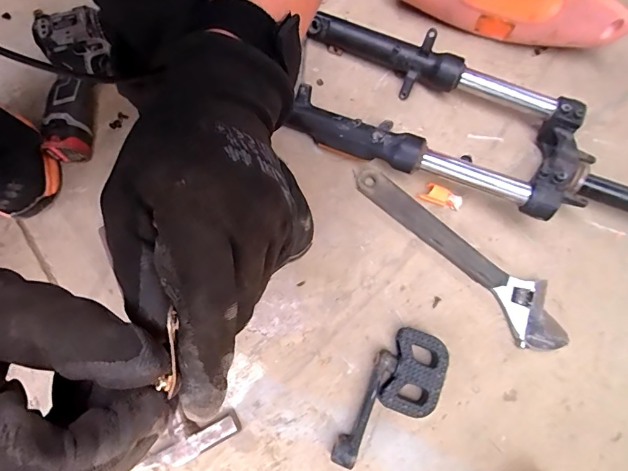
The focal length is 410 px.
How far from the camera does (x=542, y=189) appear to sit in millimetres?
443

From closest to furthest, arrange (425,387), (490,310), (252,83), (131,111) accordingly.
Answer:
(252,83) < (425,387) < (490,310) < (131,111)

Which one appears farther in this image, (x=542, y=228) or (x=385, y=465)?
(x=542, y=228)

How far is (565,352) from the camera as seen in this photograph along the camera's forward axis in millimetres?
475

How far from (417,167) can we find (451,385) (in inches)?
9.82

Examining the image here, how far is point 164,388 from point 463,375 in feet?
1.321

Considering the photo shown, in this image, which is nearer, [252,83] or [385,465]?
[252,83]

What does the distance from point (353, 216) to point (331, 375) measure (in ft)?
0.615

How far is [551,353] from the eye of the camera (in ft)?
1.554

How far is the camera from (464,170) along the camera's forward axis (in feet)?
1.566

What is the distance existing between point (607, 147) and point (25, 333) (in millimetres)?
643

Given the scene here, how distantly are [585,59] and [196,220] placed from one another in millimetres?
629

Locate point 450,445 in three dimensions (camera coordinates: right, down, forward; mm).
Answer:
(146, 226, 447)

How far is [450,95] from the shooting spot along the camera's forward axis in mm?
555

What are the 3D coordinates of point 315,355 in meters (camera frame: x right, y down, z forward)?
(0.001, 0.136, 0.467)

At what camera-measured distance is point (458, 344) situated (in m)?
0.476

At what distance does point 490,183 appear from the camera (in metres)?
0.465

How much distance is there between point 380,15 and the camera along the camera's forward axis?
60.4 centimetres

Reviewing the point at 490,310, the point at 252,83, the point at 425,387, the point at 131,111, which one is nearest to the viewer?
the point at 252,83

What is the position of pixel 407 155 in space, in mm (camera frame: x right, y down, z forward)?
(107, -92, 477)

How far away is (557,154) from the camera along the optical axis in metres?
0.492

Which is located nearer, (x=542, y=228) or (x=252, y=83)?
(x=252, y=83)

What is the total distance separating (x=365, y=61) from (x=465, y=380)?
421mm
